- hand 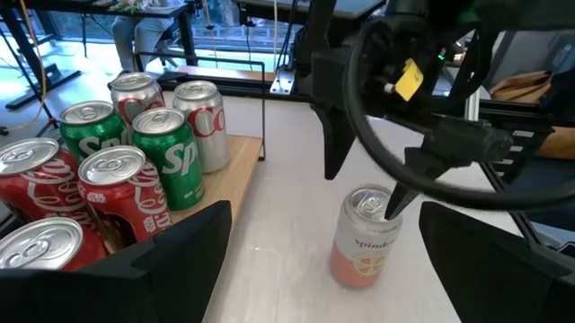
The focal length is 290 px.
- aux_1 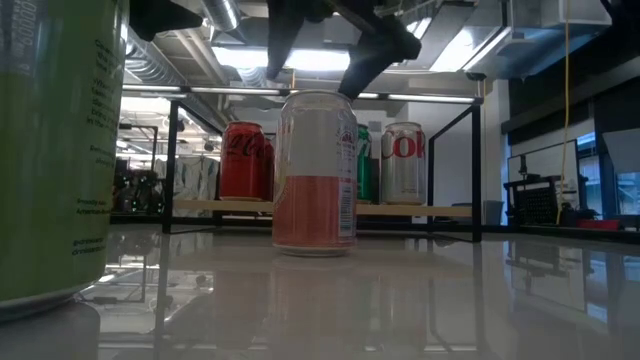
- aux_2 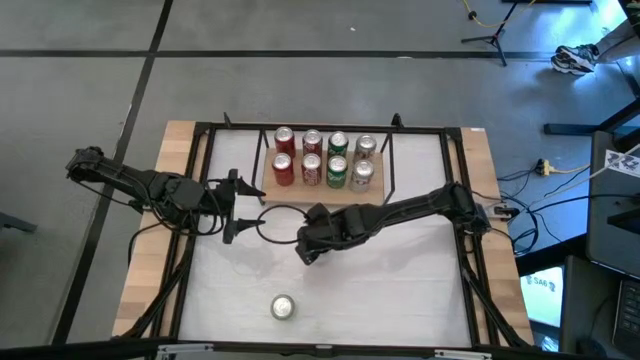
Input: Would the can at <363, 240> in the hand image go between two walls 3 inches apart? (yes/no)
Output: Yes
